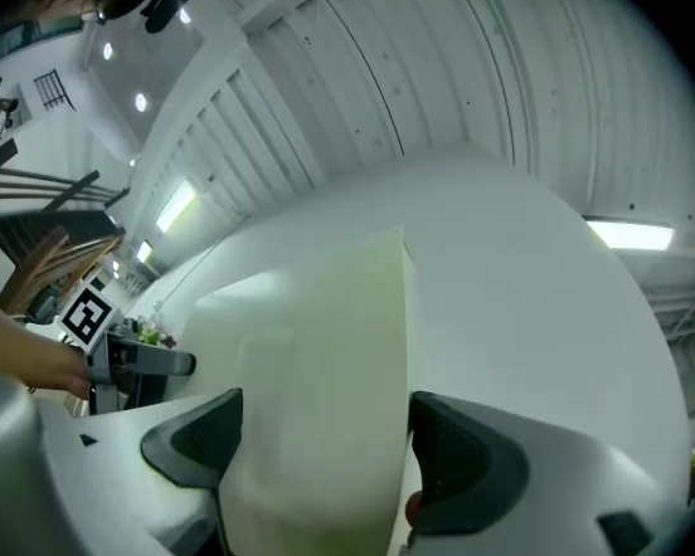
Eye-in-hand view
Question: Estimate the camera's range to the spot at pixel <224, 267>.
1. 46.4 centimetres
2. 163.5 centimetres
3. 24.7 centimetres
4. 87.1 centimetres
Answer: 4

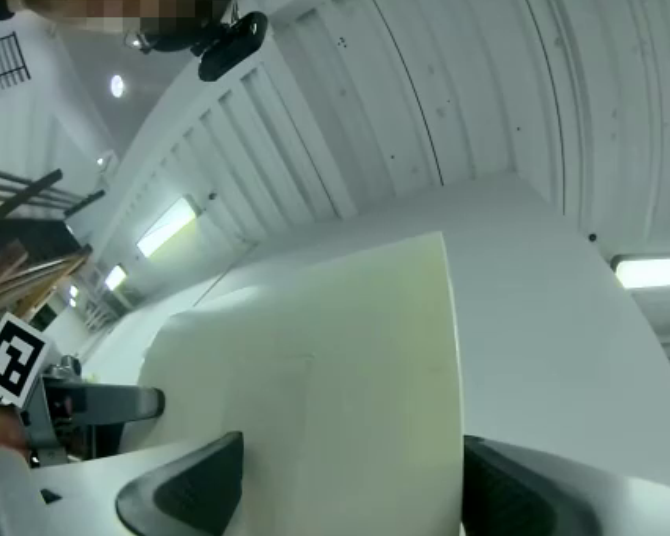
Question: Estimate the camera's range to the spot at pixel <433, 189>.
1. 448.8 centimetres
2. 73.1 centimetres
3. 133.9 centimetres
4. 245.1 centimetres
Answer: 3

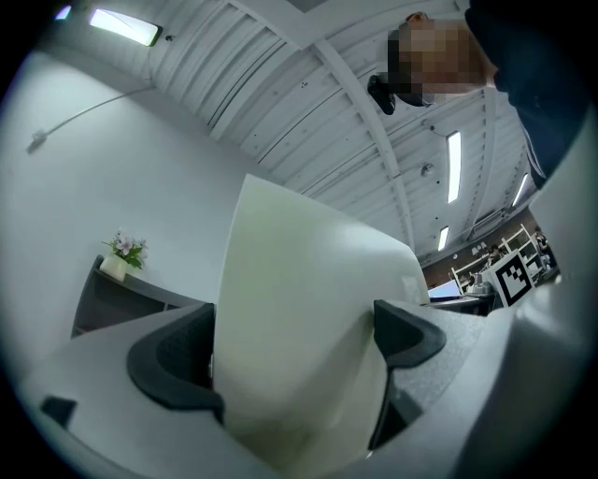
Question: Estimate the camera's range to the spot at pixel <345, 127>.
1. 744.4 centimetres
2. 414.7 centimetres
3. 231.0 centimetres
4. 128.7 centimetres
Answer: 4

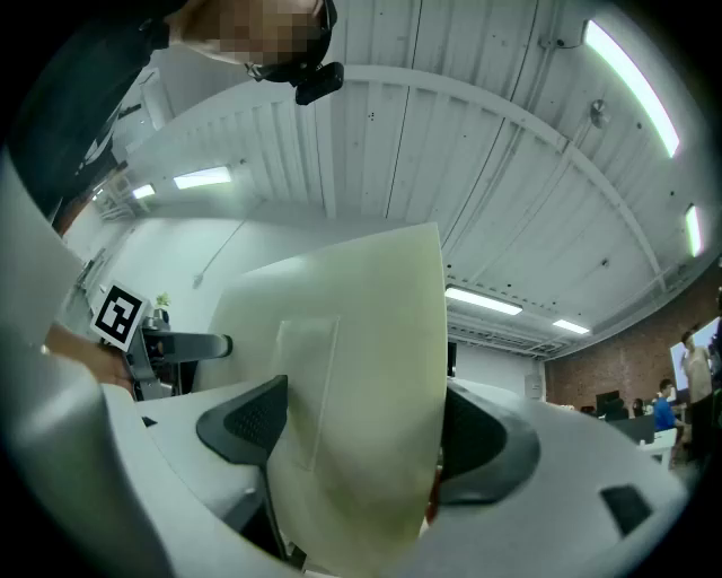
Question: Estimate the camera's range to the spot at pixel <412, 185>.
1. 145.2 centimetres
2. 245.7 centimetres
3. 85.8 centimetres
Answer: 1

